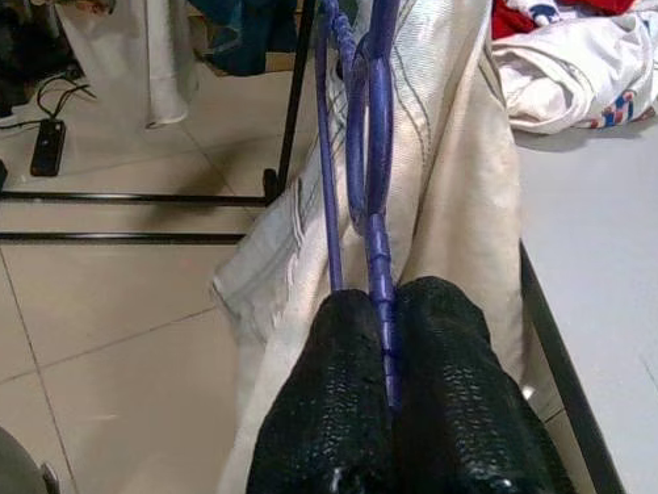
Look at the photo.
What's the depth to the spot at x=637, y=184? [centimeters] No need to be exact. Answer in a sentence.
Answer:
The depth of the spot at x=637, y=184 is 40 centimeters.
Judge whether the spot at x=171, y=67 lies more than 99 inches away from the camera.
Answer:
No
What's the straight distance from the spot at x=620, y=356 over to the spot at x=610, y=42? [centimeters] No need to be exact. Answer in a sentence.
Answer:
The spot at x=620, y=356 and the spot at x=610, y=42 sit about 29 centimeters from each other.
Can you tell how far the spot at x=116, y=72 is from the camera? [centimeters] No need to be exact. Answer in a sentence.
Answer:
The estimated depth of the spot at x=116, y=72 from the camera is 103 centimeters.
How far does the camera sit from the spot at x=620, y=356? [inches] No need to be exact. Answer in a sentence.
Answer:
Looking through the camera, the spot at x=620, y=356 is about 11 inches away.
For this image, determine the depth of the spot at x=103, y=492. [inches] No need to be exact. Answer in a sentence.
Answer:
Relative to the camera, the spot at x=103, y=492 sits at a depth of 34 inches.
